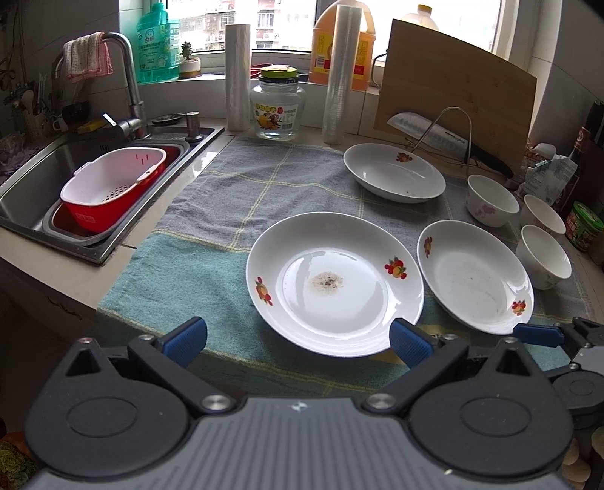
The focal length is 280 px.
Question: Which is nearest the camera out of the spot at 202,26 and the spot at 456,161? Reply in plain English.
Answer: Going with the spot at 456,161.

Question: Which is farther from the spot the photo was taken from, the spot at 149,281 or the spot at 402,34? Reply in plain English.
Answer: The spot at 402,34, by depth.

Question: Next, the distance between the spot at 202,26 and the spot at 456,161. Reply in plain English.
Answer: They're about 0.776m apart.

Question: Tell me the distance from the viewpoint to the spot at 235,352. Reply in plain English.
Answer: Close to 0.244m.

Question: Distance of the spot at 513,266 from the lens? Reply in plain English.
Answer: The spot at 513,266 sits about 0.312m away.

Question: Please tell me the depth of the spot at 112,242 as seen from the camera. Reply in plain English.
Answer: 0.317m from the camera.

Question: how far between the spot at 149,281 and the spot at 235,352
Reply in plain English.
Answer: Approximately 0.134m.

